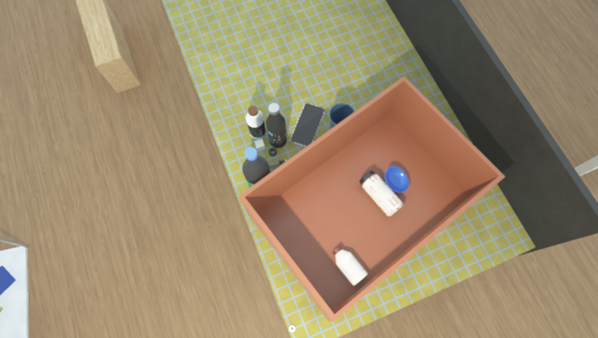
Does the bottle at <349, 265> lie beyond 0.5 meters of the camera? Write 1 for yes and 0 for no.
1

Compute the depth of the bowl at <396, 179> in camera coordinates. Tell me briefly.
Estimated at 1.34 meters.

Tell me how far into the scene the spot at <560, 60> sits, measured from the camera. Answer in a sentence.
The camera is 2.24 meters from the spot at <560, 60>.

what depth is the spot at <456, 162> at
Answer in a sentence.
The camera is 1.27 meters from the spot at <456, 162>.

I'm wondering how far the spot at <325, 101> is from the bowl at <396, 179>. Tell me briefly.
Just about 0.37 meters.

